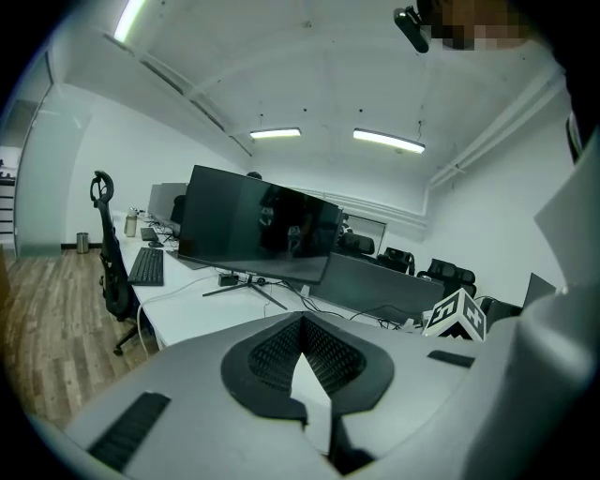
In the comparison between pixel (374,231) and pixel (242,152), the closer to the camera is pixel (374,231).
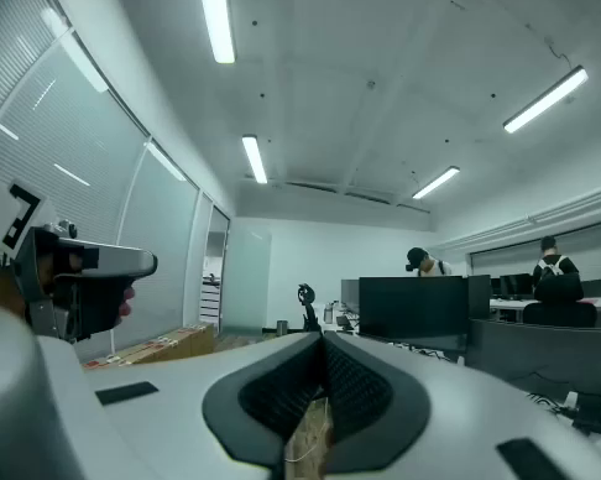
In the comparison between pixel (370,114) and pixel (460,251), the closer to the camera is pixel (370,114).
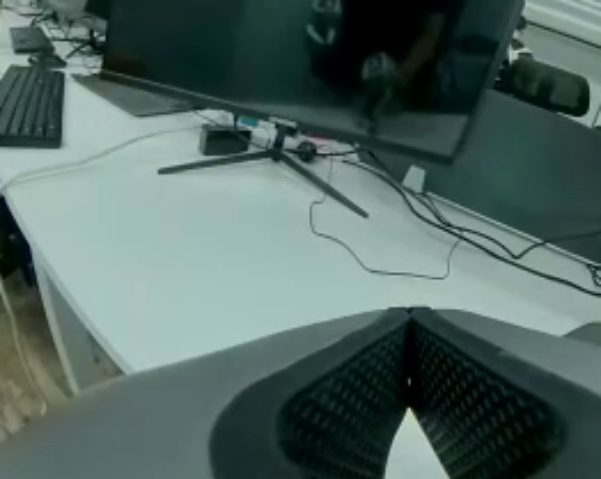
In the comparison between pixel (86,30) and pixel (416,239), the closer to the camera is pixel (416,239).
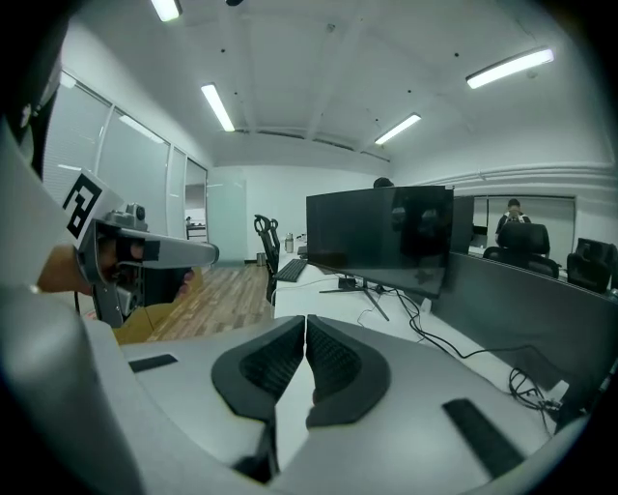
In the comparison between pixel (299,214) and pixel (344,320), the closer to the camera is pixel (344,320).
